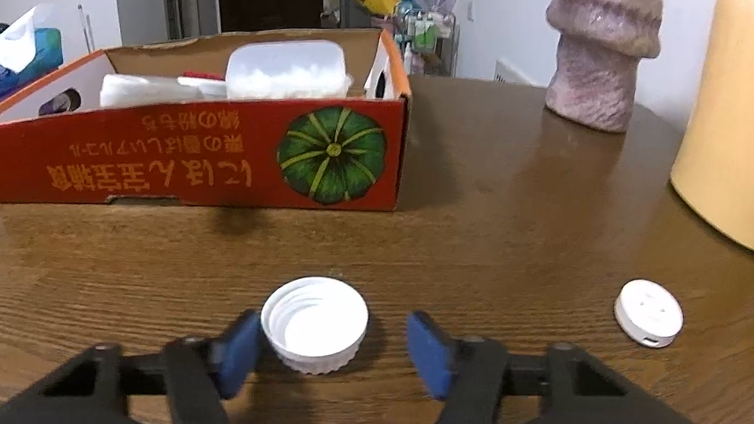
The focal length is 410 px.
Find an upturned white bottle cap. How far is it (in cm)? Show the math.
Position in the image: (315, 324)
Edge pixels: (272, 349), (362, 297)
Apparent span = sqrt((362 - 272)^2 + (349 - 297)^2) = 104 px
Physical span ≈ 4.2 cm
Distance = focal length * physical span / apparent span = 410 * 4.2 / 104 = 16.6 cm
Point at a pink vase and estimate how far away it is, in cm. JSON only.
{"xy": [605, 24], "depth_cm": 30.3}
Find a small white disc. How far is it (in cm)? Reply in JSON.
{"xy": [649, 320], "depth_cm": 15.5}
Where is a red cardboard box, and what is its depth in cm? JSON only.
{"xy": [196, 167], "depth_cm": 23.0}
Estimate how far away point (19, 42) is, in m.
0.330
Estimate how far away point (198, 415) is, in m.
0.063
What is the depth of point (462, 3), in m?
1.630
